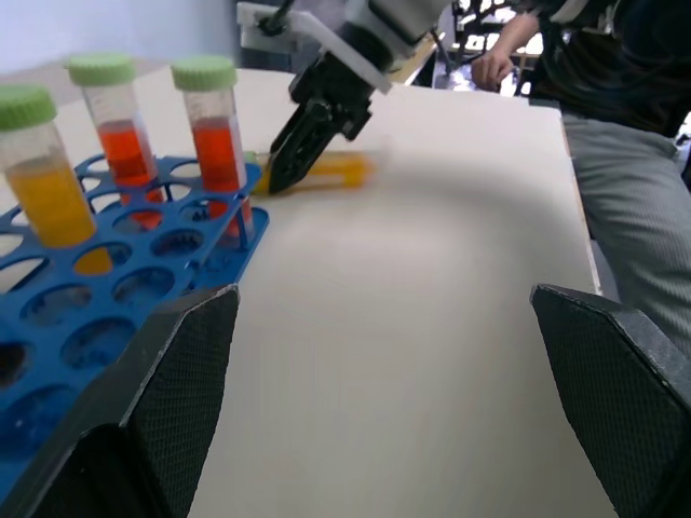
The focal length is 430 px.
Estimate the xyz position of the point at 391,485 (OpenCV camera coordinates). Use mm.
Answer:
(18, 88, 165)

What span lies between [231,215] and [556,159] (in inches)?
12.99

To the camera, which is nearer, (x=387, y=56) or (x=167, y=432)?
(x=167, y=432)

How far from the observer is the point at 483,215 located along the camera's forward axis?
0.328m

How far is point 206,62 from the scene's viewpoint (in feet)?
0.801

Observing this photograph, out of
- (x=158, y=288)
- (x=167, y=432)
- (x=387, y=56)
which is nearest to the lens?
(x=167, y=432)

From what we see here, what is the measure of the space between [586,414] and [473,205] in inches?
10.89

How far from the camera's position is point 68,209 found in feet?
0.697

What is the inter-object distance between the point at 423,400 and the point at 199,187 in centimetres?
18.8

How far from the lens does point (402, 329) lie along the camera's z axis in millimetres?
232

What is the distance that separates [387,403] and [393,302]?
0.223ft

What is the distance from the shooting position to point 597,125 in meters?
0.983

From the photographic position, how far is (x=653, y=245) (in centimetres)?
75.8

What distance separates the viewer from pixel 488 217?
12.86 inches

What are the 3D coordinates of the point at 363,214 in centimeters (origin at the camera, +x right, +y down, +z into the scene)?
(1.3, -3.6, 32.4)

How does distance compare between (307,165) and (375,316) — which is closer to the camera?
(375,316)

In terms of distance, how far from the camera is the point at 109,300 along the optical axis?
18.7cm

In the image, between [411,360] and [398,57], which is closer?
[411,360]

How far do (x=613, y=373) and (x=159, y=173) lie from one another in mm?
288

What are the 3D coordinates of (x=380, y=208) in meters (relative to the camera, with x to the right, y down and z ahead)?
(0.027, -0.040, 0.330)

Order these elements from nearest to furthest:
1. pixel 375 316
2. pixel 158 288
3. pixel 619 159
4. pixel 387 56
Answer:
pixel 158 288 < pixel 375 316 < pixel 387 56 < pixel 619 159

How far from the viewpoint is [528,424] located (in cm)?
18.4

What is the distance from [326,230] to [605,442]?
0.248m
